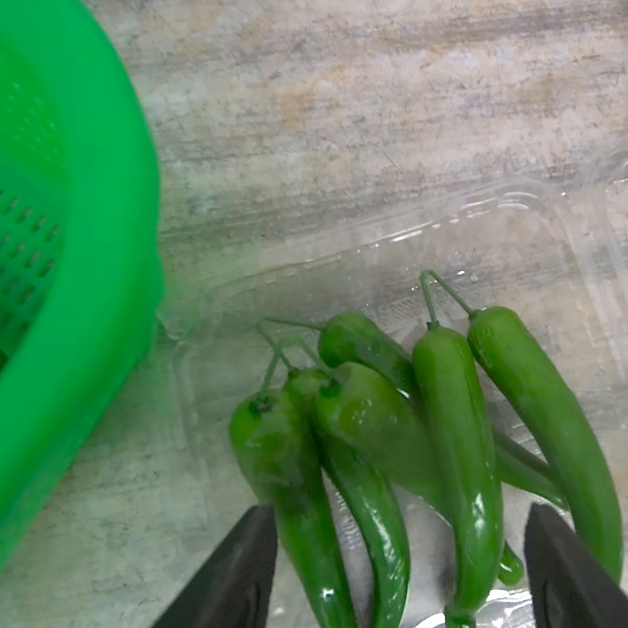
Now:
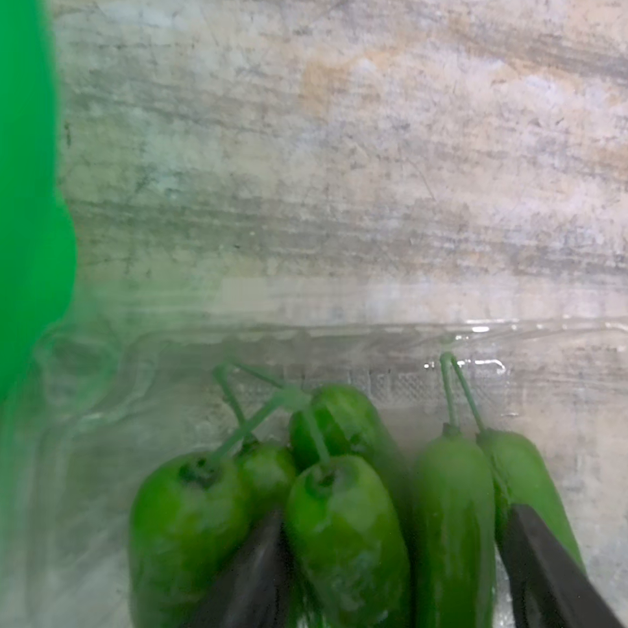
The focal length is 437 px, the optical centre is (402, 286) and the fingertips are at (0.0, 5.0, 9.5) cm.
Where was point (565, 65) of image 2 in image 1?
[475, 37]
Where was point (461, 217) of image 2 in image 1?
[418, 172]
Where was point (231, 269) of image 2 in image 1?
[260, 250]
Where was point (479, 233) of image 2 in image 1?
[435, 180]
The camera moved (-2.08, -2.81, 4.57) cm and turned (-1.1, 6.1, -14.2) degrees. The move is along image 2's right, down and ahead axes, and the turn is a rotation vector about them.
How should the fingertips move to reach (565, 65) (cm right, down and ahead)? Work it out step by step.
Match in image 1: (475, 37)
Lens distortion: small
With the camera's turn undone = (475, 37) rotated by (1.1, -6.1, 14.2) degrees = (488, 51)
Shift in x = 488 − 565 = -77 px
Pixels from centre = 488 − 402 = 86 px
Depth = (focal length × move right − pixels from centre × move ahead) / shift = (437 × (-2.08) − 86 × 4.57) / (-77) = (-908.96 − 393.02) / (-77) = -1301.98 / (-77) = 16.9 cm
Right of the camera ≈ 6.3 cm
Down from the camera ≈ -8.0 cm
Offset = (right, down, depth) − fingertips = (6.3, -8.0, 16.9) − (0.0, 5.0, 9.5) = (6.3, -13.0, 7.4) cm
Would the fingertips close on that exact spot? no
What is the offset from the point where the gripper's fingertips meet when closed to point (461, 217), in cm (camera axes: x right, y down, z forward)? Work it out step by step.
Match in image 1: (418, 172)
Lens distortion: small
With the camera's turn undone = (418, 172) rotated by (1.1, -6.1, 14.2) degrees = (401, 165)
Shift in x = 401 − 461 = -60 px
Pixels from centre = 401 − 402 = -1 px
Depth = (focal length × move right − pixels from centre × move ahead) / shift = (437 × (-2.08) − (-1) × 4.57) / (-60) = (-908.96 − (-4.57)) / (-60) = -904.39 / (-60) = 15.1 cm
Right of the camera ≈ 2.0 cm
Down from the camera ≈ -2.2 cm
Offset = (right, down, depth) − fingertips = (2.0, -2.2, 15.1) − (0.0, 5.0, 9.5) = (2.0, -7.2, 5.6) cm
Would the fingertips close on that exact spot? no
